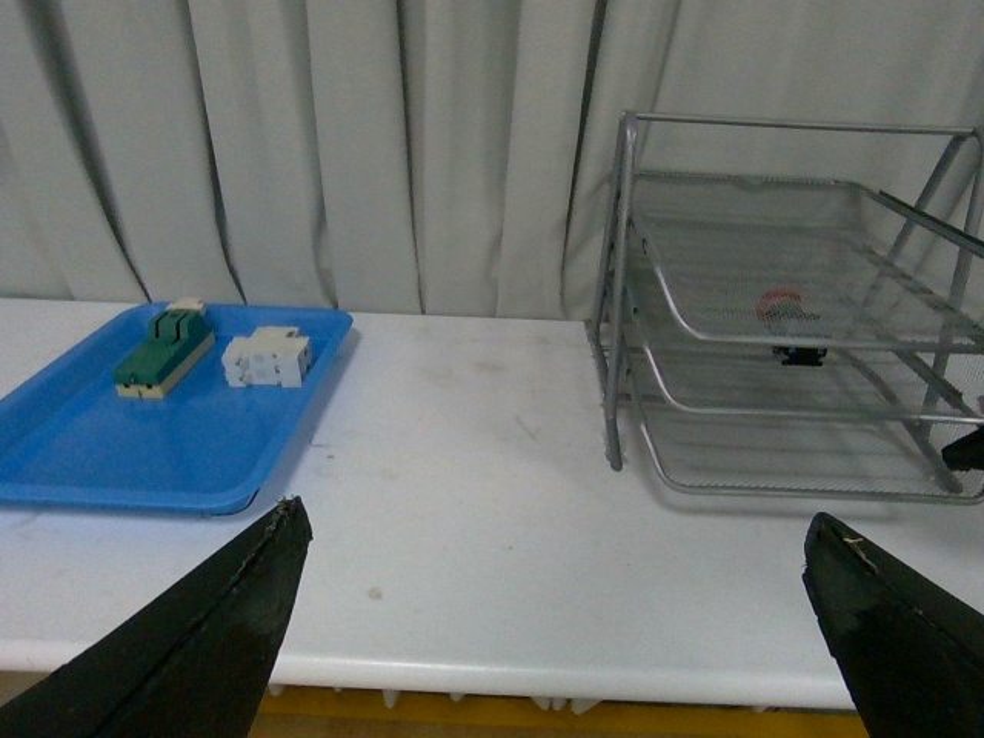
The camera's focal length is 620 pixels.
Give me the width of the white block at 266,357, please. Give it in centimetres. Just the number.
8.7
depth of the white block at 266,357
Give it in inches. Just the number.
23.7
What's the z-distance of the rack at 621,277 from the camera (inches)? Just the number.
19.5
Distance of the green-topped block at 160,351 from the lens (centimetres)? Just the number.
62.0
